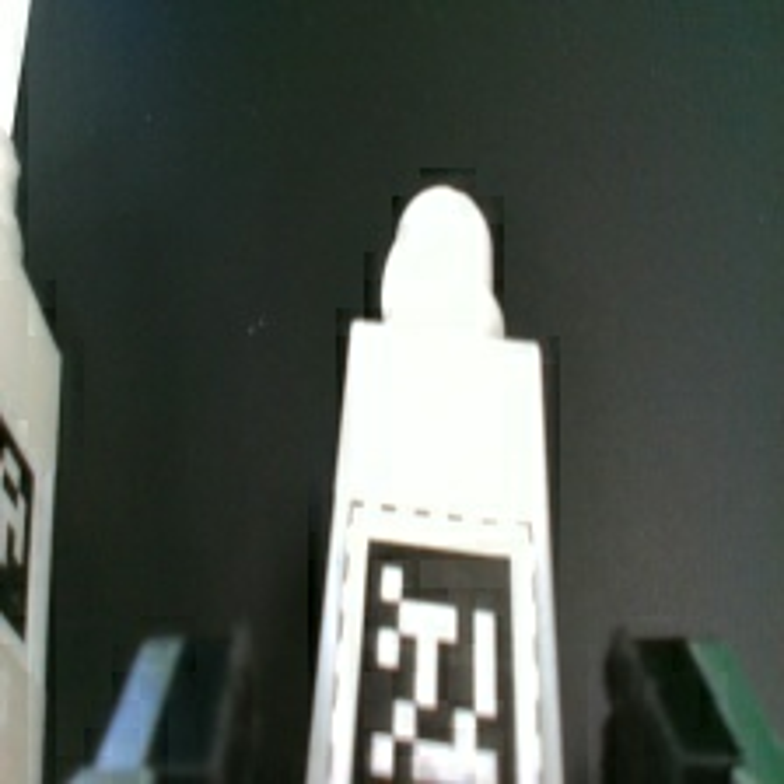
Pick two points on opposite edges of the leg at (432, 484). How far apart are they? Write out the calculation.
True size ≈ 3.0 cm
Edge pixels: (337, 484), (547, 484)
Size in pixels = 547 − 337 = 210 px
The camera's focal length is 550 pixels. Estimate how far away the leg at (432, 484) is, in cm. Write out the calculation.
Distance = focal length × true size / size in pixels = 550 × 3.0 / 210 = 7.9 cm
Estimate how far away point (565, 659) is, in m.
0.102
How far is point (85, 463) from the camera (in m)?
0.115
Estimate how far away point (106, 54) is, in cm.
16.3
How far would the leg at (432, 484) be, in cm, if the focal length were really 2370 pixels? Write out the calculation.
Distance = focal length × true size / size in pixels = 2370 × 3.0 / 210 = 33.9 cm
